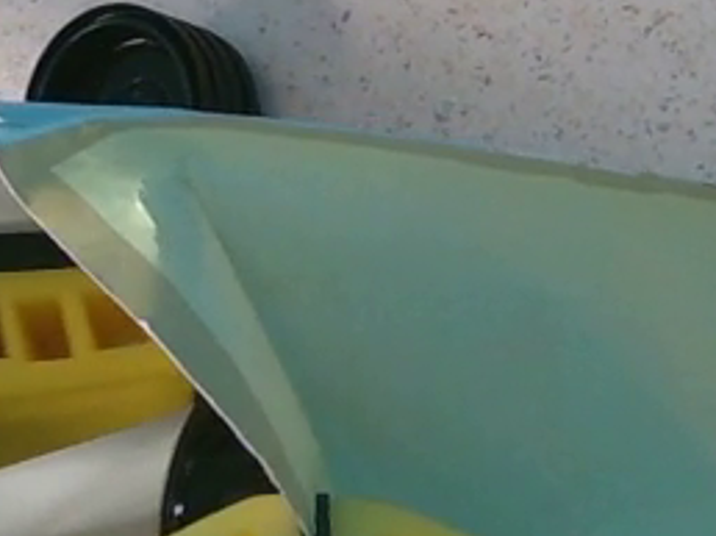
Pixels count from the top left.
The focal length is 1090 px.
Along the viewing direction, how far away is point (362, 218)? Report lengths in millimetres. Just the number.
124
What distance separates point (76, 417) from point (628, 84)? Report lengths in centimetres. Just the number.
26.4
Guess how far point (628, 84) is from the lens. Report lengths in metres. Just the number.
0.383
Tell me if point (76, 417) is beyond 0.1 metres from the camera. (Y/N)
Y
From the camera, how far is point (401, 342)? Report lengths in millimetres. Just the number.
118
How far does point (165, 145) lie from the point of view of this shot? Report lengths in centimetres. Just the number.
11.0
